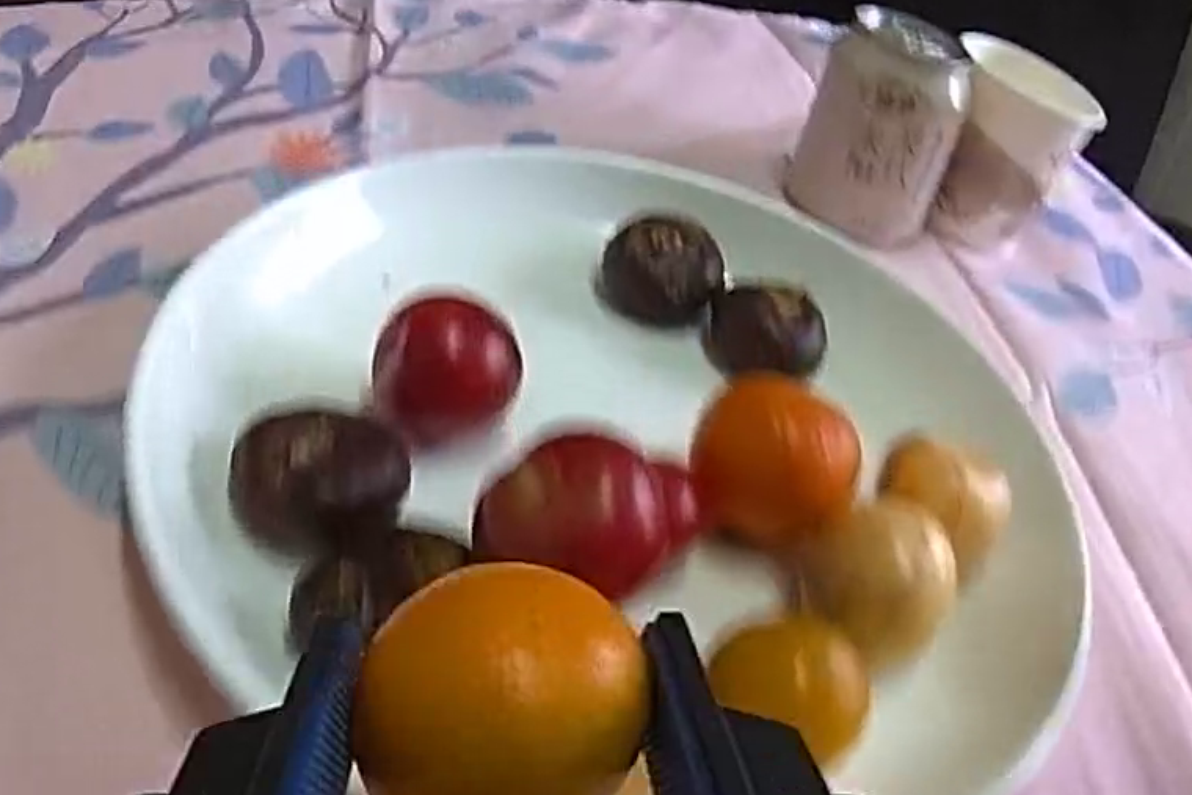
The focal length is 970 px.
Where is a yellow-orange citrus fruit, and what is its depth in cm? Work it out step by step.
Location: (505, 686)
Edges: (360, 679), (638, 749)
Apparent size = √((638 − 360)² + (749 − 679)²) = 287 px
Actual size ≈ 3.3 cm
Depth = focal length × actual size / apparent size = 970 × 3.3 / 287 = 11.2 cm
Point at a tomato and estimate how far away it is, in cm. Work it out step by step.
Location: (444, 367)
Edges: (373, 388), (515, 341)
Apparent size = √((515 − 373)² + (388 − 341)²) = 150 px
Actual size ≈ 3.9 cm
Depth = focal length × actual size / apparent size = 970 × 3.9 / 150 = 25.2 cm
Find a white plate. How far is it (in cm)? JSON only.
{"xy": [278, 311], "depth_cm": 27.1}
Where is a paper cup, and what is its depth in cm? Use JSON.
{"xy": [1037, 112], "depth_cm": 35.1}
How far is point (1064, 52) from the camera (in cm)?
117.0
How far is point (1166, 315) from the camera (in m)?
0.382
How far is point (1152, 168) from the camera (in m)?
1.379
